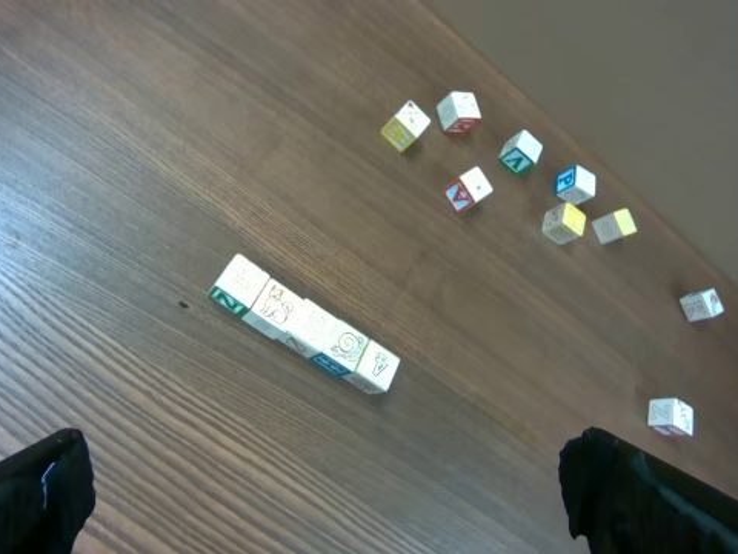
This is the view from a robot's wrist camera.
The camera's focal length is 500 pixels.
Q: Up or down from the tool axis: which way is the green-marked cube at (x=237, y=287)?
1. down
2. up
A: 1.
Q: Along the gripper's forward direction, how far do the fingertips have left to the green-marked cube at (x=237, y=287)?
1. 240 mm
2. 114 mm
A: 1.
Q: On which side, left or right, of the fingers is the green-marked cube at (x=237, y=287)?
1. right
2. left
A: 2.
